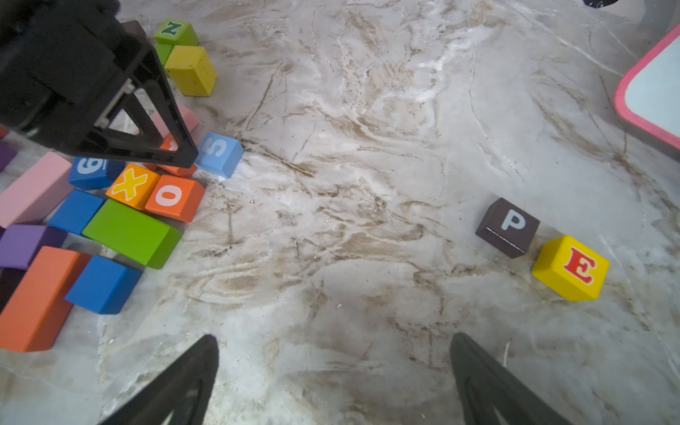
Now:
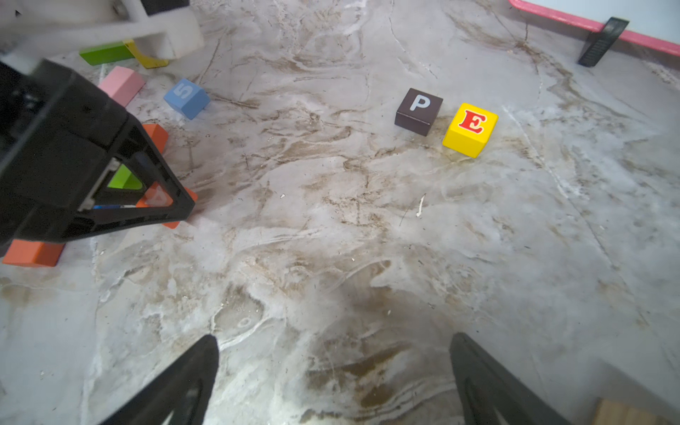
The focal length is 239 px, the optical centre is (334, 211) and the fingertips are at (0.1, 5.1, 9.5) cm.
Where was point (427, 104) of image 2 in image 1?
[521, 225]
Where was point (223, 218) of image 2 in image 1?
[265, 322]
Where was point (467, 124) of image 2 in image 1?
[573, 268]
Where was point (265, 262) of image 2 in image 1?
[314, 397]
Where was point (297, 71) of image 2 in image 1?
[361, 137]
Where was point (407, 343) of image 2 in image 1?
out of view
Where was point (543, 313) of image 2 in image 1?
out of view
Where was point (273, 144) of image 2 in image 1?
[330, 230]
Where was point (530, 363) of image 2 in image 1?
out of view
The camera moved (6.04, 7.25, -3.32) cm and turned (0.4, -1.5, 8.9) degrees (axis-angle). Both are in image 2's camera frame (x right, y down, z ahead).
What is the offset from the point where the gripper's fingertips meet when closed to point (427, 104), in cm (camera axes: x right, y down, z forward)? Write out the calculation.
Match in image 1: (521, 225)
Lens distortion: small
With the camera's turn undone = (521, 225) rotated by (-0.4, 1.5, -8.9) degrees = (531, 197)
Shift in x = 531 - 427 = 104 px
Pixels from centre = 531 - 334 = 197 px
Depth = (focal length * move right - pixels from centre * move ahead) / shift = (239 * 6.04 - 197 * (-3.32)) / 104 = (1443.56 - (-654.04)) / 104 = 2097.6 / 104 = 20.2 cm
Right of the camera ≈ 7.8 cm
Down from the camera ≈ -8.4 cm
Offset = (right, down, depth) - fingertips = (7.8, -8.4, 20.2) - (0.1, 5.1, 9.5) = (7.7, -13.5, 10.7) cm
Would closing now pinch that exact spot? no
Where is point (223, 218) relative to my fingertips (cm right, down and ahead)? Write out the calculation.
Match in image 1: (265, 322)
Lens distortion: small
With the camera's turn undone = (265, 322) rotated by (-0.4, 1.5, -8.9) degrees = (290, 332)
Shift in y = 332 - 218 = 114 px
Pixels from centre = 332 - 211 = 121 px
Depth = (focal length * move down - pixels from centre * move ahead) / shift = (239 * 7.25 - 121 * (-3.32)) / 114 = (1732.75 - (-401.72)) / 114 = 2134.47 / 114 = 18.7 cm
Right of the camera = (x - centre x) * depth / focal length = (223 - 334) * 18.7 / 239 = -8.7 cm
Down from the camera = (y - centre y) * depth / focal length = (218 - 211) * 18.7 / 239 = 0.5 cm
Offset = (right, down, depth) - fingertips = (-8.7, 0.5, 18.7) - (0.1, 5.1, 9.5) = (-8.8, -4.6, 9.2) cm
Would closing now pinch that exact spot? no
